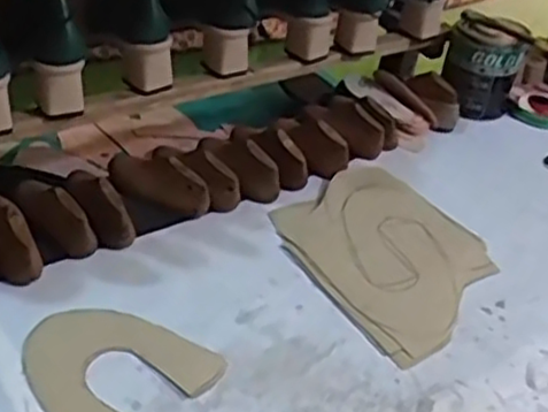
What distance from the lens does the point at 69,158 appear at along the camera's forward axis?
1.197 m

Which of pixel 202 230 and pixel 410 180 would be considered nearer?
pixel 202 230

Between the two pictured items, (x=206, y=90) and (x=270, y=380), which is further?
(x=206, y=90)

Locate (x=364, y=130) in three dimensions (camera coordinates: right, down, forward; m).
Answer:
(0.122, -0.101, 1.032)

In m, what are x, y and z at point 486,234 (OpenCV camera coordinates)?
(0.259, 0.034, 0.939)

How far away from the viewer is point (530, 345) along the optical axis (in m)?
0.806

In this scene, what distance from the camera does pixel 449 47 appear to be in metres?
1.169

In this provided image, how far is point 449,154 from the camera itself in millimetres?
1082

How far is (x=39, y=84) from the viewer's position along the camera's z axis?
834 mm

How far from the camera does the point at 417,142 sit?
1095mm

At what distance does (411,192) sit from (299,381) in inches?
13.91

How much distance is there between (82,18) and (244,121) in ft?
1.466

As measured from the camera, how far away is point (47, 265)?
808 mm

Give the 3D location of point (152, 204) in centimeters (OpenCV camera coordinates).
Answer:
(-14.6, -0.2, 91.6)

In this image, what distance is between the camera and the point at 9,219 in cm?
78.3

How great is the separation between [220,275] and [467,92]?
52.9cm

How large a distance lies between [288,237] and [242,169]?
0.346 feet

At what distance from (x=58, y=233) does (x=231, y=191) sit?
0.683 ft

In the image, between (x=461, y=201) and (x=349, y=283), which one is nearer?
(x=349, y=283)

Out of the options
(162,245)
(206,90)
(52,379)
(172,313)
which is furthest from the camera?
(206,90)

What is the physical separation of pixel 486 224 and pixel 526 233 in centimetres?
4.8

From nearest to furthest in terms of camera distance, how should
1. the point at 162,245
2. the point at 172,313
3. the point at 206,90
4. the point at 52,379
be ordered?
the point at 52,379
the point at 172,313
the point at 162,245
the point at 206,90

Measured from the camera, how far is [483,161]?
1089 millimetres
